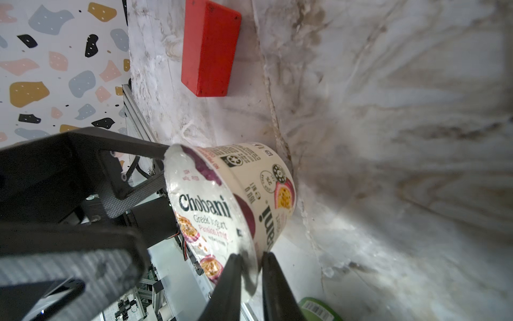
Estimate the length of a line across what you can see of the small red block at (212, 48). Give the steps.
Real span ≈ 3.9 cm
Edges: (183, 47), (235, 50)
Span in the image = sqrt((235 - 183)^2 + (50 - 47)^2) = 52 px
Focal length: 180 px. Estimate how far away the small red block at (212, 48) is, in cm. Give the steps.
Depth = focal length * real span / span in the image = 180 * 3.9 / 52 = 13.5 cm
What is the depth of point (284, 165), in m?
0.12
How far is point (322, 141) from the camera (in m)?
0.11
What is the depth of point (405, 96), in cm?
7.7
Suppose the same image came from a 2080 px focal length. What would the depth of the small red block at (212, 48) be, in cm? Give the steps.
Depth = focal length * real span / span in the image = 2080 * 3.9 / 52 = 156.0 cm
